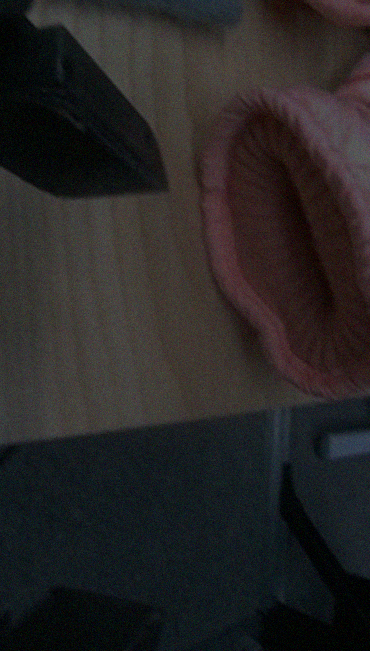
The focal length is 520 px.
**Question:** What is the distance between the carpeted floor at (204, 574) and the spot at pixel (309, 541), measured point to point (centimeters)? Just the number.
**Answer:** 26.8

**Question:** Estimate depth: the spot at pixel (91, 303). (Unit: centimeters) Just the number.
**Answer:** 14.3

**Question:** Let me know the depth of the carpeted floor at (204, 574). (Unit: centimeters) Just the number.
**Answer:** 109.3

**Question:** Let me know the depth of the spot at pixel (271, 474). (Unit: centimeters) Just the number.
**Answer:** 125.6

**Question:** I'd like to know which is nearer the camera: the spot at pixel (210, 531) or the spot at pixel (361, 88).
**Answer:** spot at pixel (361, 88)

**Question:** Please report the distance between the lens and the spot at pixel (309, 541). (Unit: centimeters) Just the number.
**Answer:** 119.4

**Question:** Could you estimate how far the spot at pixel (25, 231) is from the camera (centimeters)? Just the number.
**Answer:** 12.9

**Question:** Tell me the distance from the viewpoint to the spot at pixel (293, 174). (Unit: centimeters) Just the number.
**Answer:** 14.9

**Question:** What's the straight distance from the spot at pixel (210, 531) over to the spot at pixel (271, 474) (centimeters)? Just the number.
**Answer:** 23.6

